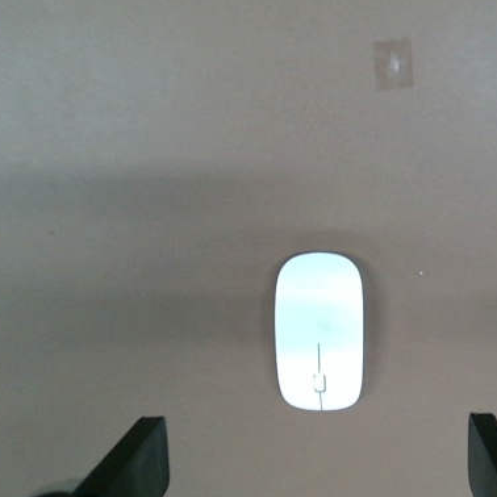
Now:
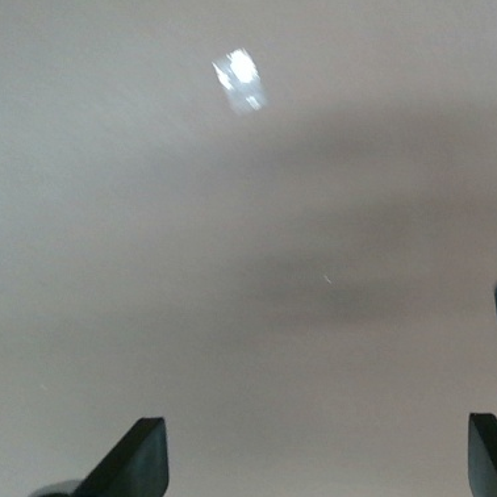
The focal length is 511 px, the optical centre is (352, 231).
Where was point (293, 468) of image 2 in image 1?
[315, 478]
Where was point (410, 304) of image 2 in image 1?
[495, 307]
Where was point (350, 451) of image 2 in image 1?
[387, 458]
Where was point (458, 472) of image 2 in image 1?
hidden
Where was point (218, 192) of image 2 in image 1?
[329, 165]
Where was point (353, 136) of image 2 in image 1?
[487, 139]
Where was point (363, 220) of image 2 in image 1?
[474, 220]
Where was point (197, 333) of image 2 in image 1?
[249, 315]
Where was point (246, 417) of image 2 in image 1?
[277, 417]
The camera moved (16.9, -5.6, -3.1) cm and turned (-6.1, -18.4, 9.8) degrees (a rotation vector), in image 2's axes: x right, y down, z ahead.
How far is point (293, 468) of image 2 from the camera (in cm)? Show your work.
Match in image 1: (315, 478)
Lens distortion: small
Corrected for the turn = (315, 478) rotated by (6.1, 18.4, -9.8) degrees = (518, 411)
Disparity in x = 518 - 293 = 225 px
Pixels from centre = 518 - 352 = 166 px
Depth = (focal length * move right - pixels from centre * move ahead) / disparity = (511 * 16.9 - 166 * (-3.1)) / 225 = (8635.9 - (-514.6)) / 225 = 9150.5 / 225 = 40.7 cm
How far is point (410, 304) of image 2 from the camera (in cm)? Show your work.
Match in image 1: (495, 307)
Lens distortion: small
Corrected for the turn = (495, 307) rotated by (6.1, 18.4, -9.8) degrees = (703, 215)
Disparity in x = 703 - 410 = 293 px
Pixels from centre = 703 - 352 = 351 px
Depth = (focal length * move right - pixels from centre * move ahead) / disparity = (511 * 16.9 - 351 * (-3.1)) / 293 = (8635.9 - (-1088.1)) / 293 = 9724 / 293 = 33.2 cm
